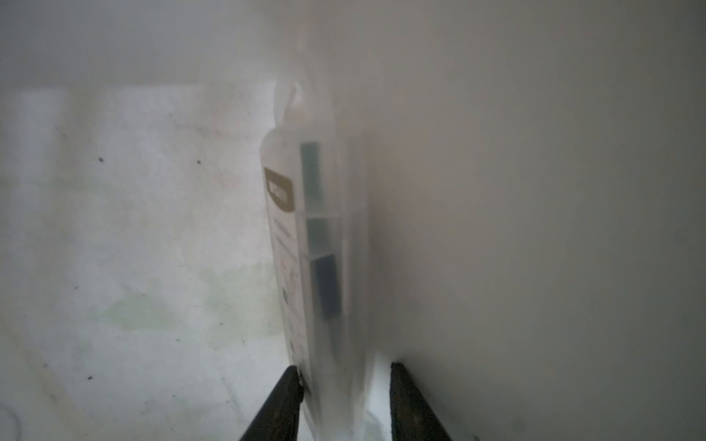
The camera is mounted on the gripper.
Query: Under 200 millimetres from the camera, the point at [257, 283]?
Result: Yes
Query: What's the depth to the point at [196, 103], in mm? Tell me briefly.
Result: Roughly 84 millimetres.
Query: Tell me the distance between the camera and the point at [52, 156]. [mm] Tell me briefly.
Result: Maybe 79 millimetres.
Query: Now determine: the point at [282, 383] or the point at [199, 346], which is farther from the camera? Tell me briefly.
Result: The point at [199, 346] is further.
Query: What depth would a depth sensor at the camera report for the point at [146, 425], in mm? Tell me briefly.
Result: Maybe 116 millimetres.
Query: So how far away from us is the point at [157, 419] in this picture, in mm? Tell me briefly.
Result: It's roughly 116 millimetres from the lens.
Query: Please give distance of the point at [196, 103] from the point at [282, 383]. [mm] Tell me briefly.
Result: My estimate is 92 millimetres.
